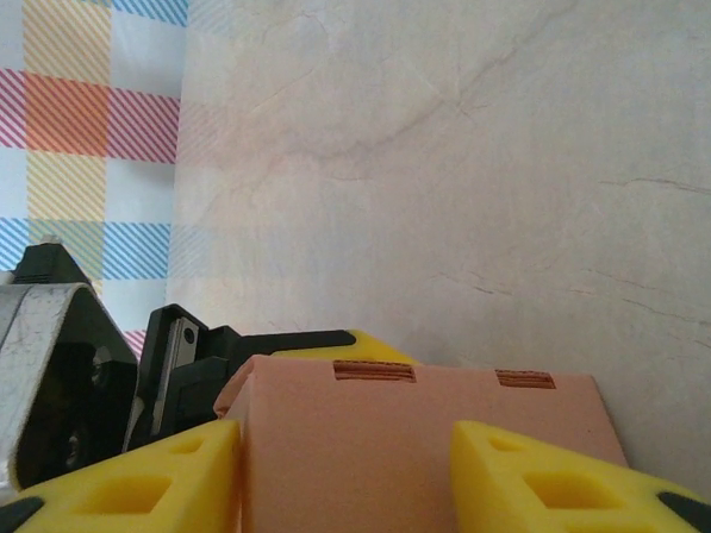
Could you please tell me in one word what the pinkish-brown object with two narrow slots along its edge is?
Box

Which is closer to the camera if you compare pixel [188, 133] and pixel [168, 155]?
pixel [188, 133]

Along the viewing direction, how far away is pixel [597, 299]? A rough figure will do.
136 mm

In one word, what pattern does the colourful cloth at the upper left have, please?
Checked

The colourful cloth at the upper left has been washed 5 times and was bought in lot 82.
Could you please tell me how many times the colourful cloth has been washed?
5 times

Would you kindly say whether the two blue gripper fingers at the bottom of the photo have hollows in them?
They do, but they're yellow, not blue.

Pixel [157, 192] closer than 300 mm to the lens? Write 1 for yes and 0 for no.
0

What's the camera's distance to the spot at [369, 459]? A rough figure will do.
93 mm

